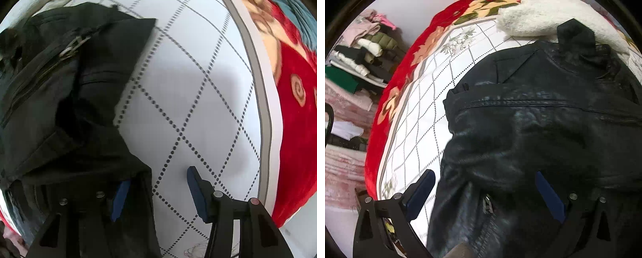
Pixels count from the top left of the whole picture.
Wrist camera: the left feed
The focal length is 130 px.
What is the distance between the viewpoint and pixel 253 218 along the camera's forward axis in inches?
1.81

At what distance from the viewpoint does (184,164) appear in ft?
0.444

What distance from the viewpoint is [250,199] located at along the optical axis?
6.2 centimetres

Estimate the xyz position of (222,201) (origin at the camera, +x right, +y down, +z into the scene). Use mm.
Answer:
(40, 45, 65)

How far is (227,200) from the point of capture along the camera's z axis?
66 mm

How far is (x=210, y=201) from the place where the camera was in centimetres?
6.9

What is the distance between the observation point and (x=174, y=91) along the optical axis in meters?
0.128

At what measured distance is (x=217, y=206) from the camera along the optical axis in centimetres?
6.5

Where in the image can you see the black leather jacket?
(54, 110)

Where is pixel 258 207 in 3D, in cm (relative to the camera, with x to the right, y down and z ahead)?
(6.5, 5.0, 5.3)

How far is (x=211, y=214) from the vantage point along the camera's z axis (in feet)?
0.196
